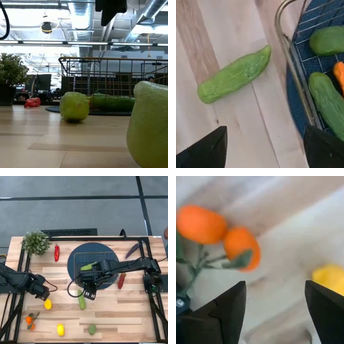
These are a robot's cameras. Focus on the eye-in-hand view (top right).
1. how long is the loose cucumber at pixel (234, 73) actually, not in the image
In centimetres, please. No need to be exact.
12cm
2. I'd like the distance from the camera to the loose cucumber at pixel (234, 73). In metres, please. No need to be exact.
0.27m
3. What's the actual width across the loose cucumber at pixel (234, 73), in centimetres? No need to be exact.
4cm
